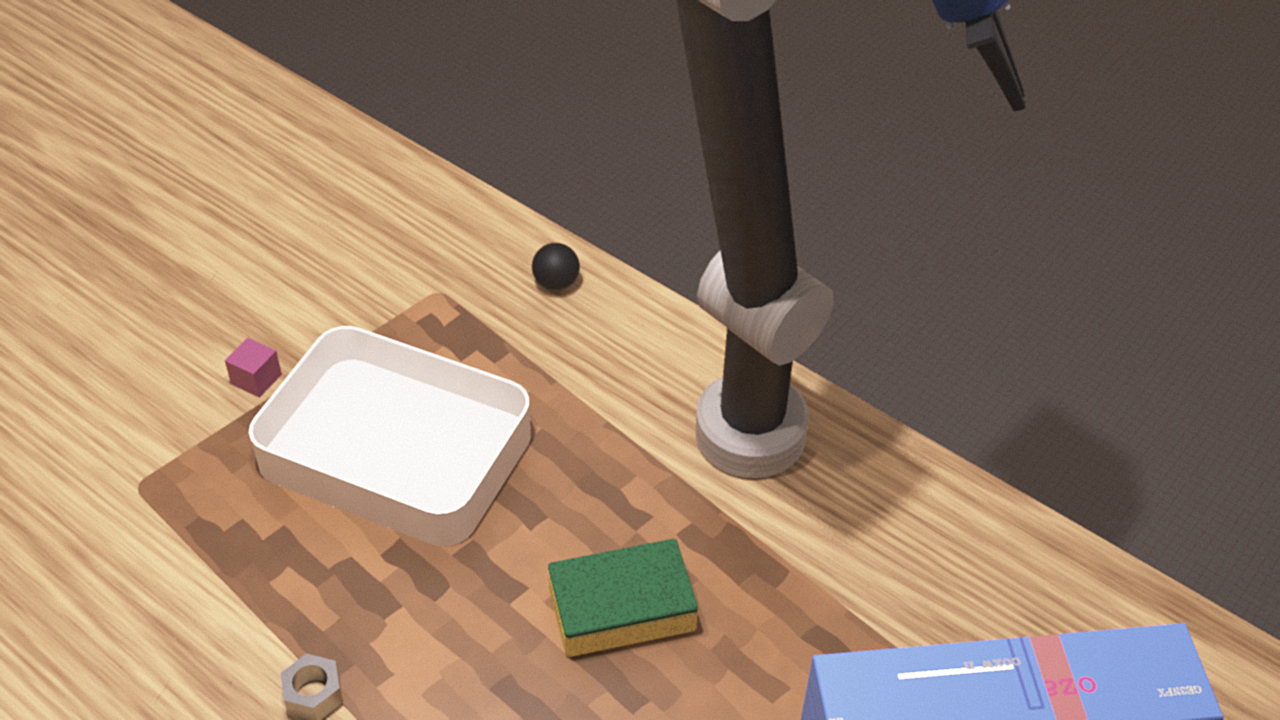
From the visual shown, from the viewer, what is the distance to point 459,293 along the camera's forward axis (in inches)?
52.68

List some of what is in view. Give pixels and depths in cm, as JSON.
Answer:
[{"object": "tray", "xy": [393, 434], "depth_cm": 122.3}, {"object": "ball", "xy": [555, 266], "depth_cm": 131.1}]

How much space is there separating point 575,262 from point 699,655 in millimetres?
390

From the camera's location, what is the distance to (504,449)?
1171 mm

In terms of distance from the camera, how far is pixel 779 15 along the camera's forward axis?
2844 mm

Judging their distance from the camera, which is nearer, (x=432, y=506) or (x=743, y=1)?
(x=743, y=1)

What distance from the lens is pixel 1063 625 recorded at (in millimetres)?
1116

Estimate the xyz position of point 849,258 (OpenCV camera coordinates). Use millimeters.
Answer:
(334, -162, 2401)

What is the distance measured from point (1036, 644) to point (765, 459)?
1.405 ft

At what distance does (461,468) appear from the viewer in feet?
3.938

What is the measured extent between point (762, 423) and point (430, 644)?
306mm

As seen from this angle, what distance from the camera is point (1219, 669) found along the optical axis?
3.584 feet

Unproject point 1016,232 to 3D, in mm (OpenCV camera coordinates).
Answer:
(612, -207, 2448)

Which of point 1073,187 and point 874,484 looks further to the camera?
point 1073,187

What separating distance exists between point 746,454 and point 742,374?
0.073m

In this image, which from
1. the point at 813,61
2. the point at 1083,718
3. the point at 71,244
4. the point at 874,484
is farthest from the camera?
the point at 813,61

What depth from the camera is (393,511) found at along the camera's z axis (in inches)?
45.01

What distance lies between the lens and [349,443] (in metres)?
1.216
